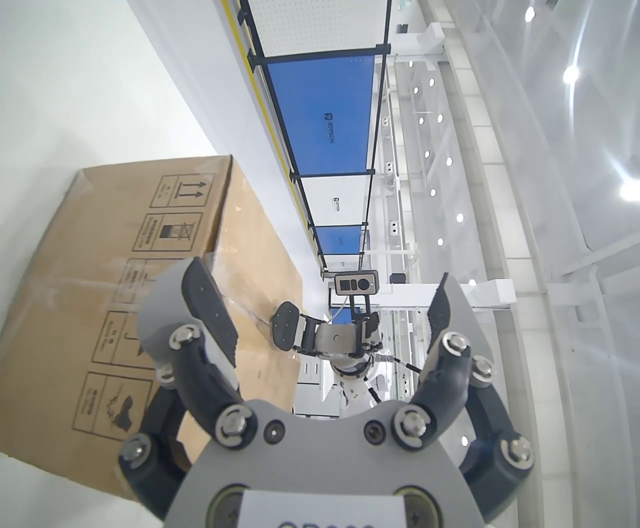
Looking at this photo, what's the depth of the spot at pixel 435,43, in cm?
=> 546.2 cm
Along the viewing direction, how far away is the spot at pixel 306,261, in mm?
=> 4397 mm
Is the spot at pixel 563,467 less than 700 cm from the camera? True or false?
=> true
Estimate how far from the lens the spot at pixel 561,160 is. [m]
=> 3.726 m
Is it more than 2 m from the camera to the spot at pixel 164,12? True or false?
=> false
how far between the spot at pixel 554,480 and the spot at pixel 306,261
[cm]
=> 561.7 cm
